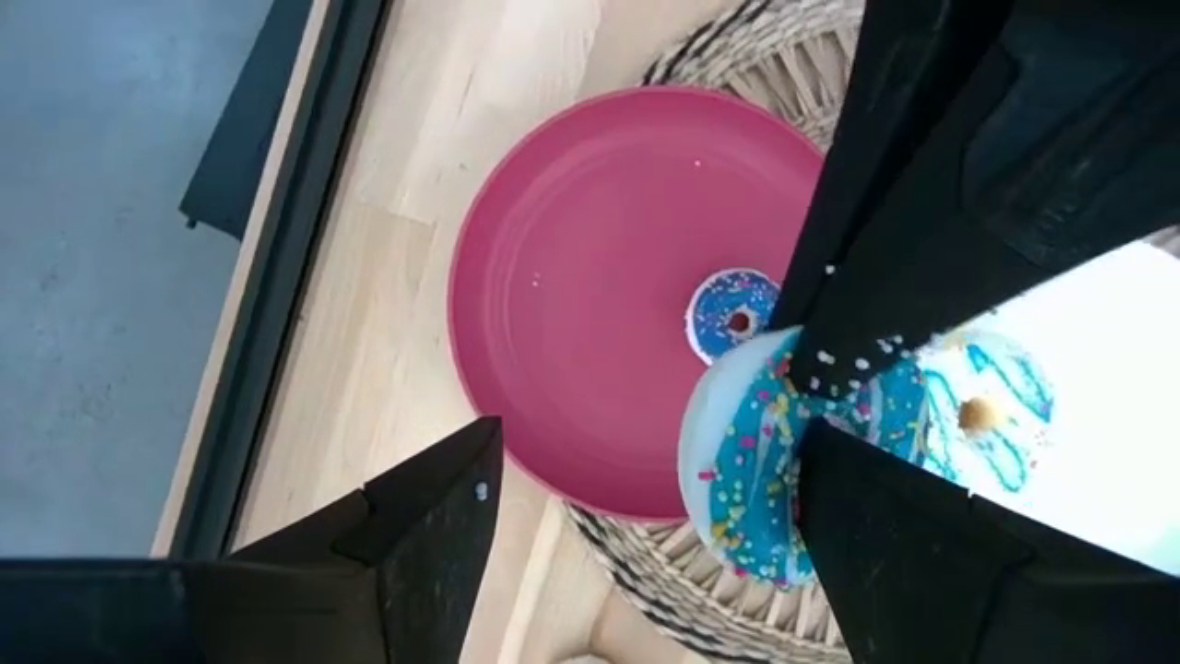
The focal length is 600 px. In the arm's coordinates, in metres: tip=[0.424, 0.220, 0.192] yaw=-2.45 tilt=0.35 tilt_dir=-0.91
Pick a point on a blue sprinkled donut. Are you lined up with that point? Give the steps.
Blue sprinkled donut: at (755, 469)
Spot straight below the gripper: (614, 380)
Offset right in the picture: about 0.017 m
Offset up in the picture: about -0.003 m
Picture right, in the arm's axes = (cos(yaw), sin(yaw)) = (cos(-2.45), sin(-2.45)) = (-0.770, -0.638)
Picture up, in the arm's axes = (-sin(yaw), cos(yaw)) = (0.638, -0.770)
Move = offset right * picture right + offset up * picture up = 0.017 * (-0.770, -0.638) + (-0.003) * (0.638, -0.770) = (-0.015, -0.009) m
New position = tip + move = (0.424, 0.220) + (-0.015, -0.009) = (0.409, 0.211) m
Distance to move = sqrt((-0.015)^2 + (-0.009)^2) = 0.017 m
Lined up (within 0.02 m)? 0.017 < 0.02, so yes
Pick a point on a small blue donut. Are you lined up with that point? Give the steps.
Small blue donut: at (736, 314)
Spot straight below the gripper: (614, 380)
Offset right in the picture: about 0.056 m
Offset up in the picture: about 0.032 m
Picture right, in the arm's axes = (cos(yaw), sin(yaw)) = (cos(-2.45), sin(-2.45)) = (-0.770, -0.638)
Picture up, in the arm's axes = (-sin(yaw), cos(yaw)) = (0.638, -0.770)
Move = offset right * picture right + offset up * picture up = 0.056 * (-0.770, -0.638) + 0.032 * (0.638, -0.770) = (-0.023, -0.060) m
New position = tip + move = (0.424, 0.220) + (-0.023, -0.060) = (0.401, 0.160) m
Distance to move = sqrt((-0.023)^2 + (-0.060)^2) = 0.064 m
Lined up (within 0.02 m)? 0.064 >= 0.02, so no
